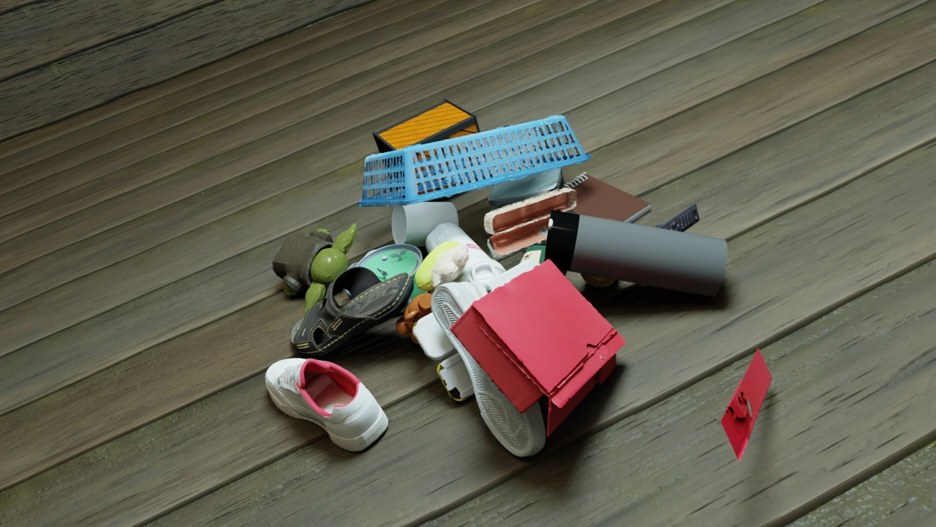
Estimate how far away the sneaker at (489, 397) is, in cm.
85.4
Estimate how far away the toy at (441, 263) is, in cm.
97.3
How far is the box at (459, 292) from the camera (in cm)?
93.3
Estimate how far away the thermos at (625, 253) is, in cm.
94.3
